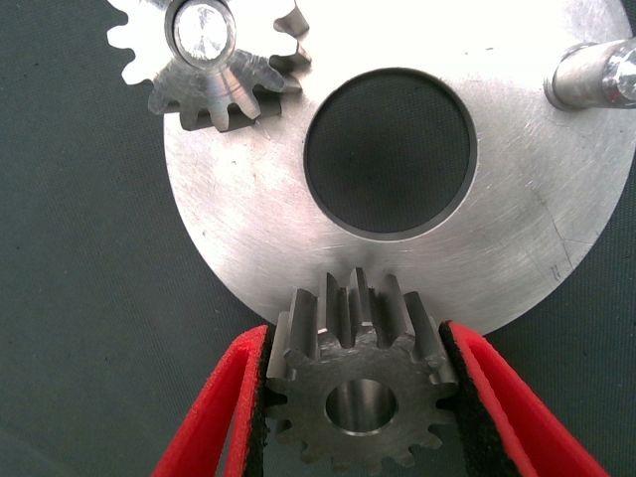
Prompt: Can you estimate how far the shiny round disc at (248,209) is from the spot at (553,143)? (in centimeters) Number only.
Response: 9.2

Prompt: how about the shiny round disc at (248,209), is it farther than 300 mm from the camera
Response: no

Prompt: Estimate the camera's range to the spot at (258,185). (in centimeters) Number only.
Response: 11.9

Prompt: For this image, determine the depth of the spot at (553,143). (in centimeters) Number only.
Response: 10.8

